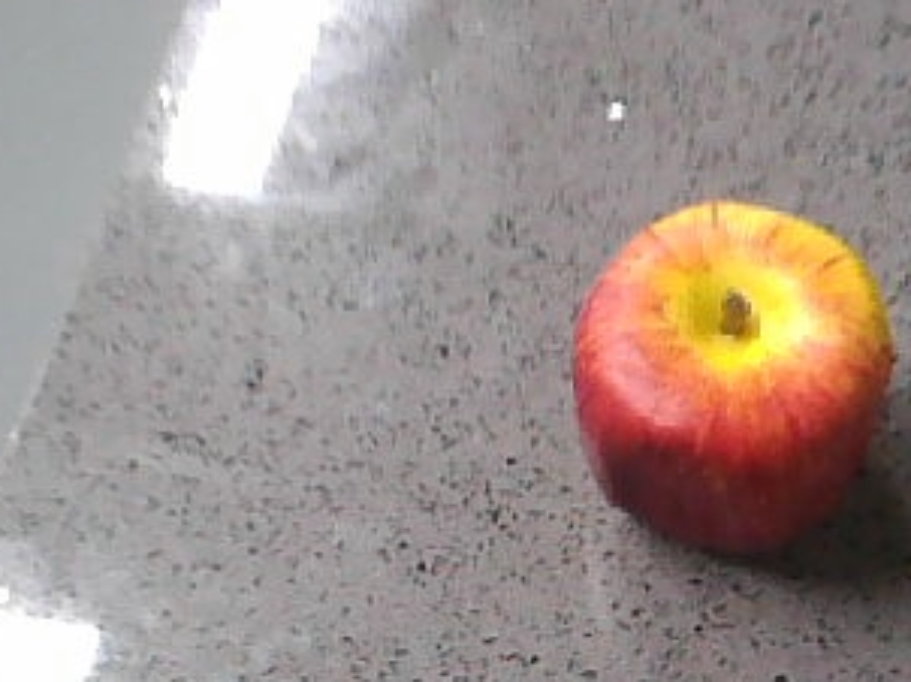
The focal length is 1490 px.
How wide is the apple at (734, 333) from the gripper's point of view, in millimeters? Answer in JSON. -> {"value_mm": 65}
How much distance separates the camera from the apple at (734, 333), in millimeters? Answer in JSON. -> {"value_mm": 304}
